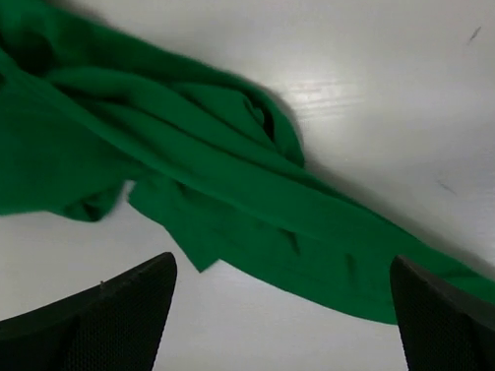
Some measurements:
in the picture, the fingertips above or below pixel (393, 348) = Above.
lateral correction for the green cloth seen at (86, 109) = Left.
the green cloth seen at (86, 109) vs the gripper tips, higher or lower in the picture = Higher.
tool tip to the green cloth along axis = 14.6 centimeters.
